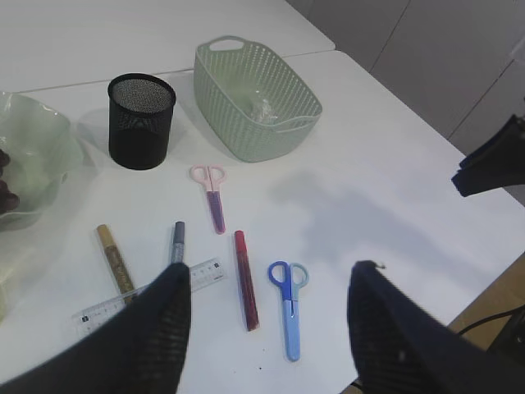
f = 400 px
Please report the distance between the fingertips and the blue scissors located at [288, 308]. 37.8 centimeters
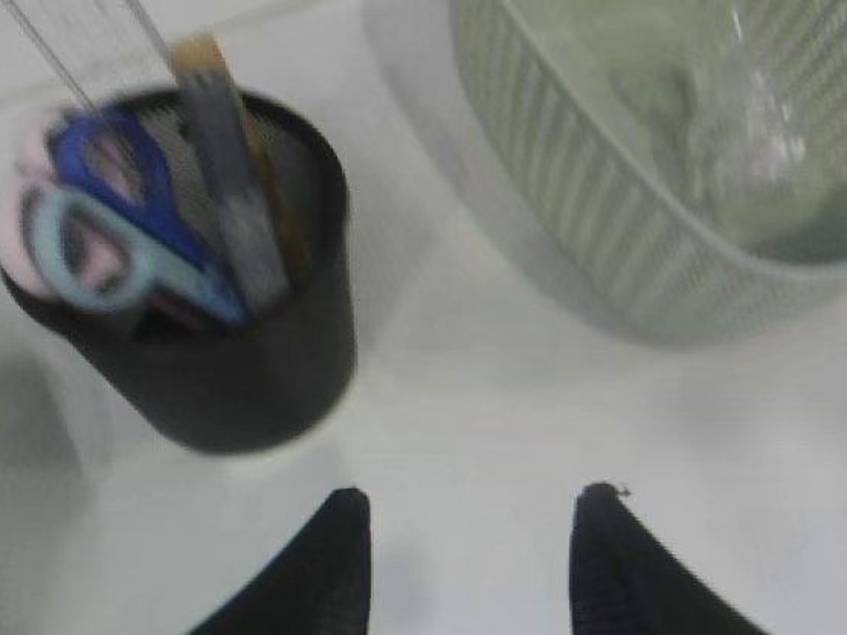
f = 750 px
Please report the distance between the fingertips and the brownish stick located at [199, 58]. 13.2 centimeters
